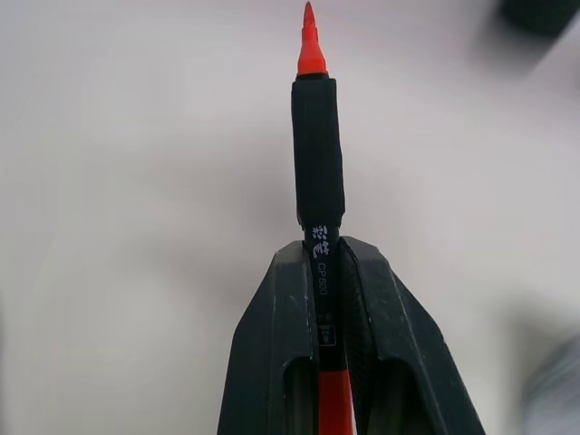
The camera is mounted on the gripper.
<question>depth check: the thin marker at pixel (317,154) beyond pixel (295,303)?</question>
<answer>Yes</answer>
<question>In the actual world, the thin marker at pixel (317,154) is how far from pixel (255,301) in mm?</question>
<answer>43 millimeters</answer>
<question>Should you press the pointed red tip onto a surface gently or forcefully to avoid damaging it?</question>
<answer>Gently</answer>
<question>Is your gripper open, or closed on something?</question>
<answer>Closed on something</answer>
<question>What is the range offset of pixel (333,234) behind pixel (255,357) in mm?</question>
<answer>31 millimeters</answer>
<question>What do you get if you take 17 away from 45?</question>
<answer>28</answer>
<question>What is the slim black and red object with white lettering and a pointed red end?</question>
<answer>A marker pen</answer>
